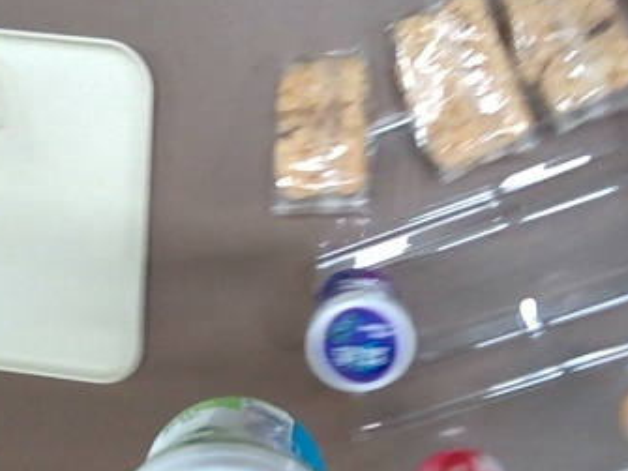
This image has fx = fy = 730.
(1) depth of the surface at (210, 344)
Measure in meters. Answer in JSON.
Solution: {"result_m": 0.577}
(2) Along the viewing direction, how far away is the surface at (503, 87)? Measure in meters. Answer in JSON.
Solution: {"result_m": 0.488}
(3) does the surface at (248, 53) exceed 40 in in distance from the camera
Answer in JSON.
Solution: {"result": false}
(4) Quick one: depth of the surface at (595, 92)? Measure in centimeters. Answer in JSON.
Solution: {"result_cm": 47.3}
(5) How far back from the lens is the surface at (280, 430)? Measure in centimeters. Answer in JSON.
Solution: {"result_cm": 18.2}
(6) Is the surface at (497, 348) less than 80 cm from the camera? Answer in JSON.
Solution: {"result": true}
